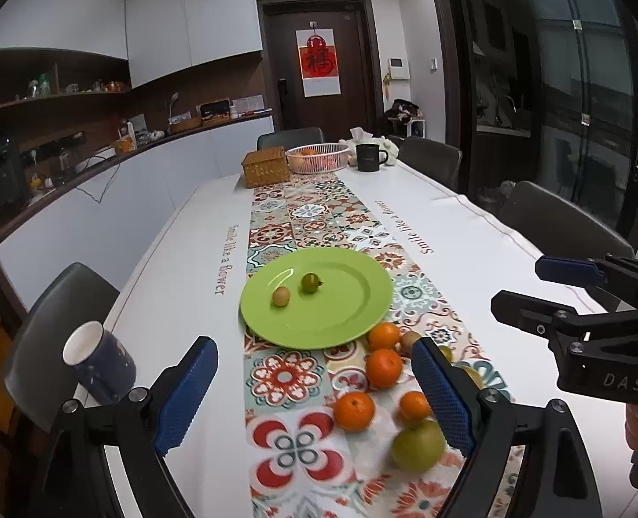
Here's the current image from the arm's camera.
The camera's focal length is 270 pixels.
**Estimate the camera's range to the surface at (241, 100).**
About 182.1 centimetres from the camera.

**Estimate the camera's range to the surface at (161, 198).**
About 162.2 centimetres from the camera.

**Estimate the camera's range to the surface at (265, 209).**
About 72.7 centimetres from the camera.

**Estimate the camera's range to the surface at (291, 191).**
About 83.1 centimetres from the camera.

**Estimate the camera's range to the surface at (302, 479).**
About 18.5 centimetres from the camera.

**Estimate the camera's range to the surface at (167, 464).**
About 19.0 centimetres from the camera.

